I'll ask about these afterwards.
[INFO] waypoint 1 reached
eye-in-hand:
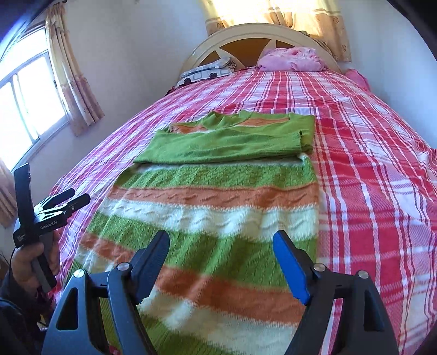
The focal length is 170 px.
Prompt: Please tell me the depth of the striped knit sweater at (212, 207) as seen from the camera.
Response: 20.9 centimeters

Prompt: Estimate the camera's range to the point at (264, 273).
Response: 14.4 centimeters

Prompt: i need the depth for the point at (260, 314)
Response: 11.8 centimeters

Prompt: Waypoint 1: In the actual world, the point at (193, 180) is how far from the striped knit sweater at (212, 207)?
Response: 6.5 centimeters

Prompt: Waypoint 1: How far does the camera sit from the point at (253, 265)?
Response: 15.3 centimeters

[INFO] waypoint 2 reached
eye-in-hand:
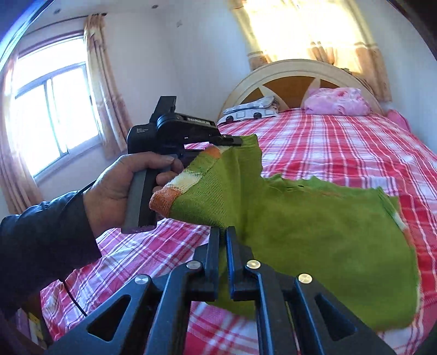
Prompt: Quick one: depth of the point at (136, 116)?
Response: 156.3 centimeters

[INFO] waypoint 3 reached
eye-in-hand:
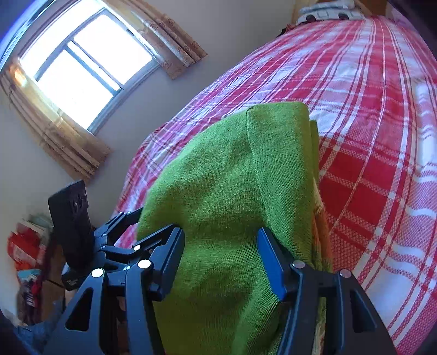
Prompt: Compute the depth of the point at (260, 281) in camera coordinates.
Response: 9.3 centimeters

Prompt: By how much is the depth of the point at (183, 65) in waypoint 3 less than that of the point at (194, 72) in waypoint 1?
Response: 31.9 centimeters

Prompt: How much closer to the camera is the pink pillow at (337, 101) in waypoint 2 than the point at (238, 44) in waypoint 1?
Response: 36.4 centimeters

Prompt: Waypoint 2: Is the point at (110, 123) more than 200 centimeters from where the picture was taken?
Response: No

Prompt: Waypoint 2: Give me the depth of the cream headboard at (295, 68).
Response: 121.4 centimeters

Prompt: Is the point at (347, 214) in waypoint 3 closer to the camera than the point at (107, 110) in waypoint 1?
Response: Yes

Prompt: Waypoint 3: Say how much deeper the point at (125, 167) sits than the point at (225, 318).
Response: 118.2 centimeters

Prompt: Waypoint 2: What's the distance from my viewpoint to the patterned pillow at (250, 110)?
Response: 143.5 centimeters

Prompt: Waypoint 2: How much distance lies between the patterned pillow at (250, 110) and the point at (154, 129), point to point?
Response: 145.5 centimeters

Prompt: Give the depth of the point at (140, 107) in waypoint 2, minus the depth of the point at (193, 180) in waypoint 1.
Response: 132.4 centimeters

